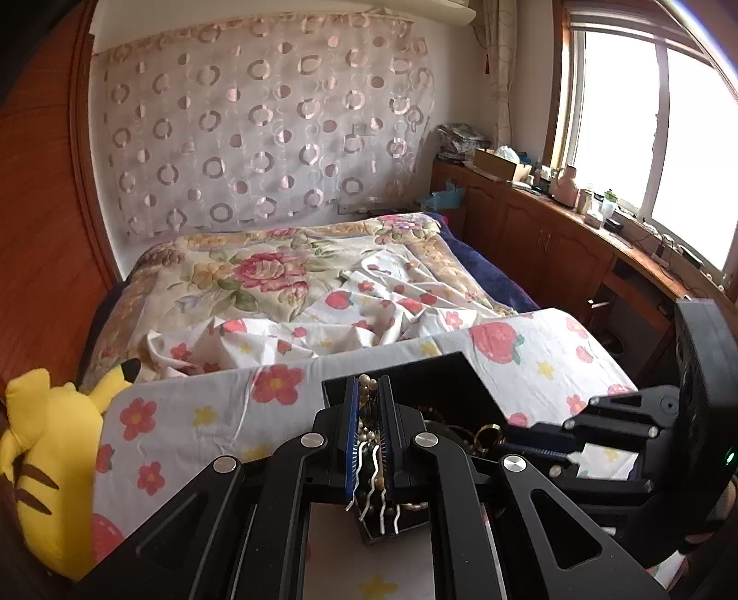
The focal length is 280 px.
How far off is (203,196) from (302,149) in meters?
0.731

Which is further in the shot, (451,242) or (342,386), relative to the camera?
(451,242)

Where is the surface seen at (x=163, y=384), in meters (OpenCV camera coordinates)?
(-0.233, 0.080, 0.254)

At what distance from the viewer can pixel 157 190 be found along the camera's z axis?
1.352m

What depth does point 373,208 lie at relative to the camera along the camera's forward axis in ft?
6.604

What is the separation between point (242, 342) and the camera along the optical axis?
563mm

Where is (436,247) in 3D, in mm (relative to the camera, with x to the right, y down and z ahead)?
(283, -275, 1131)

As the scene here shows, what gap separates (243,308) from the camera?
2.531 ft

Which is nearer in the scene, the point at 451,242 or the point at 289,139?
the point at 451,242

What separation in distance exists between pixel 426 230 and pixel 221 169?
4.434 ft

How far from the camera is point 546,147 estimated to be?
1384 millimetres

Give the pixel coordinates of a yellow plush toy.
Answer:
(42,466)

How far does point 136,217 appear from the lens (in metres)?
1.372

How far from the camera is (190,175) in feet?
4.610

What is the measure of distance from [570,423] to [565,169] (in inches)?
66.42

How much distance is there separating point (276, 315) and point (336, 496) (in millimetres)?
739

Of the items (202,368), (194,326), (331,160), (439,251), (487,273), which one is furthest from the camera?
(331,160)

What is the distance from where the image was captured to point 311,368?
0.964ft
